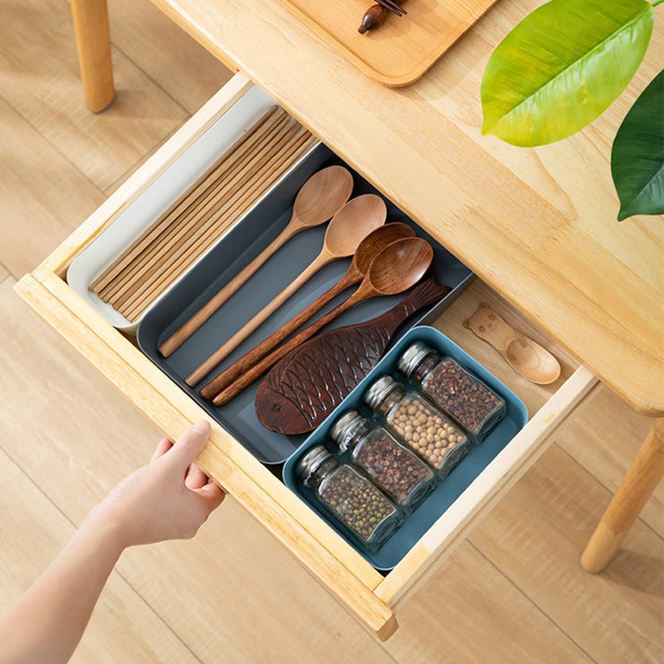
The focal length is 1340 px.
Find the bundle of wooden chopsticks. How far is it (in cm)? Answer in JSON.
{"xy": [203, 213], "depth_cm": 120.7}
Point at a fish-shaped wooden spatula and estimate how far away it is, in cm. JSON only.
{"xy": [333, 366], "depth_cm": 117.5}
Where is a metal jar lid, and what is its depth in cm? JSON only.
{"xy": [345, 428], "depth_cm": 114.0}
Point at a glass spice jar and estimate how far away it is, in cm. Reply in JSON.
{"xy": [418, 424], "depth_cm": 114.6}
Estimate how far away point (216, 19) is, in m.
1.089
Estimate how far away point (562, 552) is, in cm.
145.9
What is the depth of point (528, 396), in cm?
117.6
